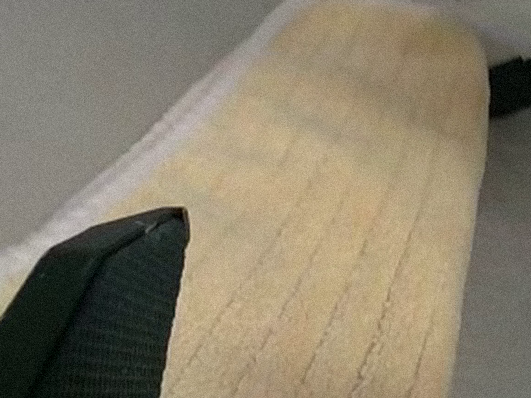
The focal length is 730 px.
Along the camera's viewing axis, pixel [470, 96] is 32.2 centimetres out.
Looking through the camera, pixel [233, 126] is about 25.7 centimetres away.
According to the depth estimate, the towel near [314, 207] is 23.0 centimetres from the camera.
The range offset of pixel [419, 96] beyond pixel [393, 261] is 9.0 centimetres.
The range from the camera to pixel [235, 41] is 33.1 centimetres.
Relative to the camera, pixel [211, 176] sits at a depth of 23.2 centimetres.
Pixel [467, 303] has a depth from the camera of 21.8 centimetres.
